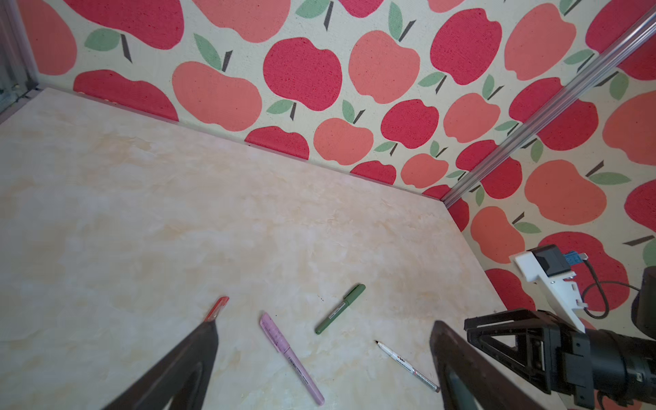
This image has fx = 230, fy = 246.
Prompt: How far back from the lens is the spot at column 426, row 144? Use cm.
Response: 73.8 cm

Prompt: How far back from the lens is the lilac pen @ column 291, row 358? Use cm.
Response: 32.6 cm

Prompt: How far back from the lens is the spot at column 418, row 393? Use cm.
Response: 38.8 cm

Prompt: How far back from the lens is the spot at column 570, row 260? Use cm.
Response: 28.0 cm

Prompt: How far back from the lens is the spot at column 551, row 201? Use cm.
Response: 65.8 cm

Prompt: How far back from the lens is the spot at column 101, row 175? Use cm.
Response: 37.3 cm

